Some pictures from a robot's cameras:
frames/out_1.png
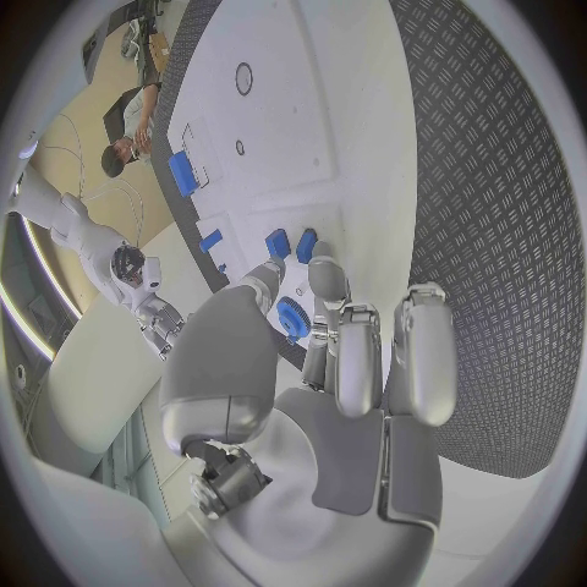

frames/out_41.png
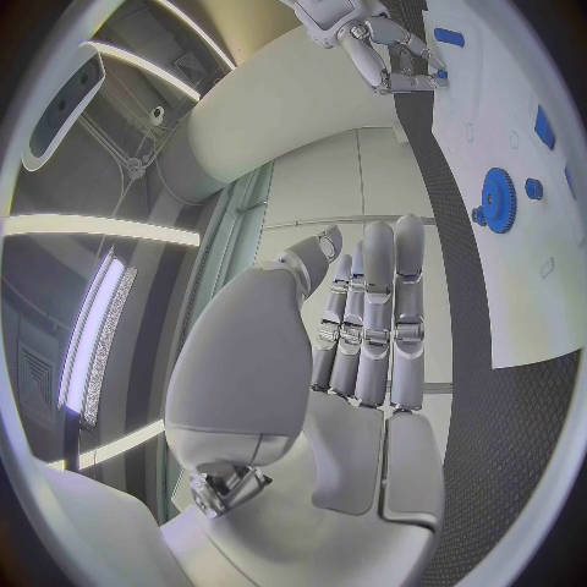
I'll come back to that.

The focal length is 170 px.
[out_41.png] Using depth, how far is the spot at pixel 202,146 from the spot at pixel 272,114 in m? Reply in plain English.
About 0.678 m, straight-line.
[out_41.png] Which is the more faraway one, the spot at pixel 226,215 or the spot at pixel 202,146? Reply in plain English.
Probably the spot at pixel 226,215.
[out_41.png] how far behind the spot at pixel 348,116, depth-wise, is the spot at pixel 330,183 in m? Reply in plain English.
It's 0.319 m farther away.
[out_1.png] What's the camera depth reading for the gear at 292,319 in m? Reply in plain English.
Close to 0.226 m.
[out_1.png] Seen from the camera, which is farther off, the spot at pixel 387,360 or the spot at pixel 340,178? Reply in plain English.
The spot at pixel 387,360, by depth.
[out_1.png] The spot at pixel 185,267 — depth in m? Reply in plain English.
1.369 m.
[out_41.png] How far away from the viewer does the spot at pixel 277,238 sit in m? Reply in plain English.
The spot at pixel 277,238 sits about 1.337 m away.
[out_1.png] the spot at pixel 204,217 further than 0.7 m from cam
no
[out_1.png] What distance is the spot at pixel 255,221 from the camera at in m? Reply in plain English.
Close to 0.178 m.
